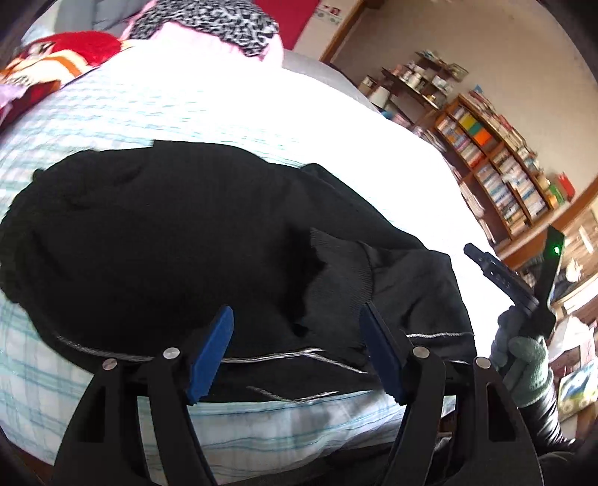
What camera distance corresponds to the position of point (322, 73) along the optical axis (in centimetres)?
166.9

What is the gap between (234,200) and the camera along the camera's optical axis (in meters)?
0.20

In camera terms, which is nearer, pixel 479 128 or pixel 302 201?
pixel 302 201

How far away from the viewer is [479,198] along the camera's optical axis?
1.78 meters

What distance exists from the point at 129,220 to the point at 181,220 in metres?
0.05

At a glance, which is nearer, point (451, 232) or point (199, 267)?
point (199, 267)

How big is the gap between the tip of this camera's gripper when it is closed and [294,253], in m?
0.08

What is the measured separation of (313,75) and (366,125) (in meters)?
1.31

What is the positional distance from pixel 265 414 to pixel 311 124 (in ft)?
1.65

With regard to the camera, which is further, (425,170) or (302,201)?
(425,170)

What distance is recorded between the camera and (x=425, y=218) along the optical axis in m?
0.45

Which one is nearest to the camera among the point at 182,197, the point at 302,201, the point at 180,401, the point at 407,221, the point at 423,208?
the point at 180,401

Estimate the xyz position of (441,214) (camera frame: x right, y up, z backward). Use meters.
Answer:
(0.379, 0.086, -0.518)

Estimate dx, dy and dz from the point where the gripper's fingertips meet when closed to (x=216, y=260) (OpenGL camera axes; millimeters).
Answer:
(-62, 24, -40)

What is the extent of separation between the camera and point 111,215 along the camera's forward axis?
0.464ft

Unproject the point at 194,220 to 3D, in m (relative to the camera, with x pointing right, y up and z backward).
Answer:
(-0.085, 0.021, -0.176)

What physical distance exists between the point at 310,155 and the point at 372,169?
160 mm

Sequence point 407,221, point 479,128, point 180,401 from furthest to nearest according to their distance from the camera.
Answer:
point 479,128, point 407,221, point 180,401

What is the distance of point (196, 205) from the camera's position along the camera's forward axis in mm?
184

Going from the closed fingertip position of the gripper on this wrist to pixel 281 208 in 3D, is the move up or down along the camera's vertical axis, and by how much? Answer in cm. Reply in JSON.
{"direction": "up", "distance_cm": 7.2}

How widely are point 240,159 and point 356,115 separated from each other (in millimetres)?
531

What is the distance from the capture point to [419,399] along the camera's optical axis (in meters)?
0.05

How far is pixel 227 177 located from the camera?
0.21m

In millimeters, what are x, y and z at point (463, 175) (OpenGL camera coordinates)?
(1794, 764, -1928)

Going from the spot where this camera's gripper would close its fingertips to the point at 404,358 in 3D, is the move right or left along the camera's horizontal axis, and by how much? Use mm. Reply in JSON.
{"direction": "right", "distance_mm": 39}

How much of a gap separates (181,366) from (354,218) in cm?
24.6

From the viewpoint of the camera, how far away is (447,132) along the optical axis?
6.613 feet
